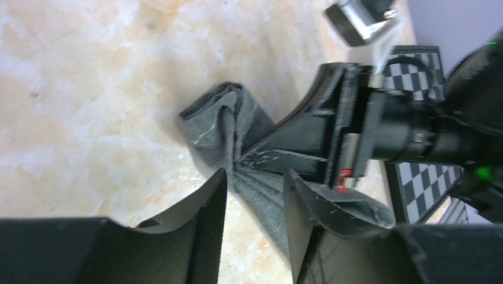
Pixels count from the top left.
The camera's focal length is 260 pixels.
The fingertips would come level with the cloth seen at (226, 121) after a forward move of 7 cm.
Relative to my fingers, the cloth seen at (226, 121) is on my left.
